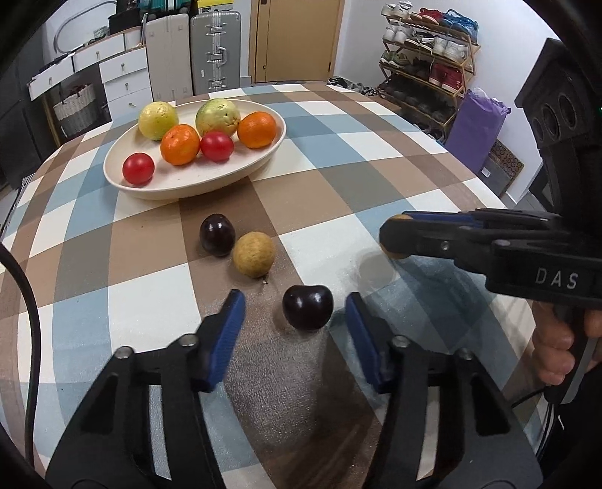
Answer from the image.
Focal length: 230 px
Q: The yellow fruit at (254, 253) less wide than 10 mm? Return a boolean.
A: false
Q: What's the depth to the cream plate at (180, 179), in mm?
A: Roughly 189 mm from the viewpoint.
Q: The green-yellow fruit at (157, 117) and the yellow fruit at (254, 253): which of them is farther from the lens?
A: The green-yellow fruit is further.
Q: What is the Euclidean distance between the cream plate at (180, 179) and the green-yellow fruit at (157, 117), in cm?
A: approx 9.5 cm
